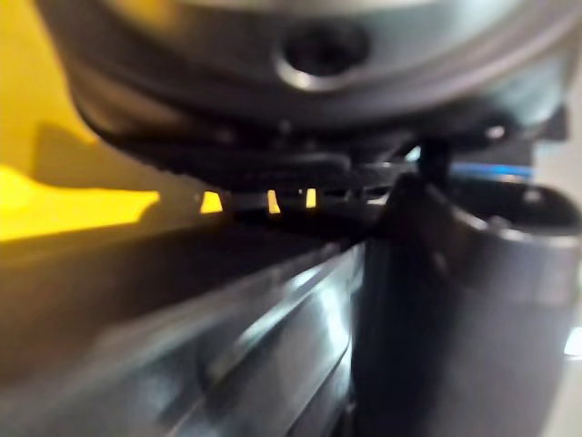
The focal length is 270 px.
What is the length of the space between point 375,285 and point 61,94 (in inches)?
3.47

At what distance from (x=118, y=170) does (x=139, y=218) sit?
1.4 centimetres

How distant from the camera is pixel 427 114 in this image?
0.049 m

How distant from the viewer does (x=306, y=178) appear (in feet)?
0.230

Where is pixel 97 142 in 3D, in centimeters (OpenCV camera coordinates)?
(-5.4, -2.4, 7.1)

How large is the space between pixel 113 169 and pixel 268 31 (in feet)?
0.197

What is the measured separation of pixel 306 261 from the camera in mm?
61

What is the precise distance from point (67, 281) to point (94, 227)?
23mm

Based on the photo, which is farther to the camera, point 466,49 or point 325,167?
point 325,167

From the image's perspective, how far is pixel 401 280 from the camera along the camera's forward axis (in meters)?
0.059

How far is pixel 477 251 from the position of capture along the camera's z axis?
45mm

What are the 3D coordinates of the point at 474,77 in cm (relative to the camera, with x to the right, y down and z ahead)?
(2.9, -2.6, 4.5)

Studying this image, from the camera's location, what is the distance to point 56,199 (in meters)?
0.066

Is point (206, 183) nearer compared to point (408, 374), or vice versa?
point (408, 374)

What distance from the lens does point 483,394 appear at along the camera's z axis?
51mm

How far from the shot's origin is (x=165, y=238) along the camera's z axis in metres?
0.076

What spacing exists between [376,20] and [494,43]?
1.9cm

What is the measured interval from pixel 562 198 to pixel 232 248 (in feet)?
0.234

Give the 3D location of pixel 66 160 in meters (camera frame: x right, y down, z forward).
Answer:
(-0.058, -0.018, 0.066)

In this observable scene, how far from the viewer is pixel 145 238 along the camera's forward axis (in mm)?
76
